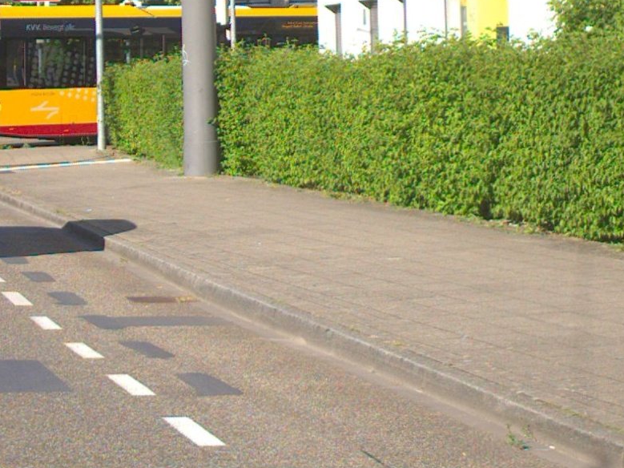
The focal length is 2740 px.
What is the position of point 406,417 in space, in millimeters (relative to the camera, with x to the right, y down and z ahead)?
(420, 812, 12341)

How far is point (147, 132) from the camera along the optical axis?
4800 centimetres

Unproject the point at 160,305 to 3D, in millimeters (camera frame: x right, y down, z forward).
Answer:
(-1028, 484, 18666)

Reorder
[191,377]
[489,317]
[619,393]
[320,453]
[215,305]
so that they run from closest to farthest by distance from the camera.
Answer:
[320,453] < [619,393] < [191,377] < [489,317] < [215,305]

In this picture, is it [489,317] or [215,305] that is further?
[215,305]

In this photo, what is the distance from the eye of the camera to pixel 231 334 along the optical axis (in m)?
16.4

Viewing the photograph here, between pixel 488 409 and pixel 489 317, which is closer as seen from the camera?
pixel 488 409

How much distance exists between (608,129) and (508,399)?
358 inches

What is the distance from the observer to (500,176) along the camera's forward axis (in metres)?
24.9

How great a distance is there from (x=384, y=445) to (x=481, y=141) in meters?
13.8

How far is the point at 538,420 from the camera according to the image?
1202cm

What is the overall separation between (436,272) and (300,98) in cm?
1500

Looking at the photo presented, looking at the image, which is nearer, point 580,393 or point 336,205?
point 580,393

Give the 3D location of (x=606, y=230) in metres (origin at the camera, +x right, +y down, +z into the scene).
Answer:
(2.29, -0.03, 21.56)

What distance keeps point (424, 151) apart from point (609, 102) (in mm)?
6117

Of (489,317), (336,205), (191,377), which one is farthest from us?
(336,205)

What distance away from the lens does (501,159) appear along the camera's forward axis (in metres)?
24.5

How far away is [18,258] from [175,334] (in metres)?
6.78

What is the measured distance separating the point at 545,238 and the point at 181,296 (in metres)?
3.34

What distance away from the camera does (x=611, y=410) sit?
11678 mm

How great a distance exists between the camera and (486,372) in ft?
43.7

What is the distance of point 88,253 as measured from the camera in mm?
23523

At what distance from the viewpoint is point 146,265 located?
2205 cm
